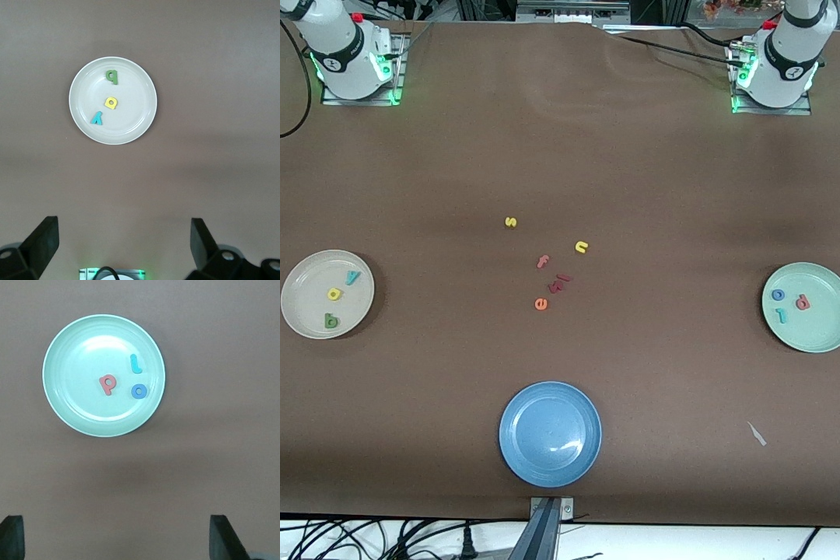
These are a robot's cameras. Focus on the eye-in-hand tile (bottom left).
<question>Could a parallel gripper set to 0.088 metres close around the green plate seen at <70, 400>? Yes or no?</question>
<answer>no</answer>
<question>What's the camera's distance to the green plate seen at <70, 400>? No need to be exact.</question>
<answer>That's 53 centimetres.</answer>
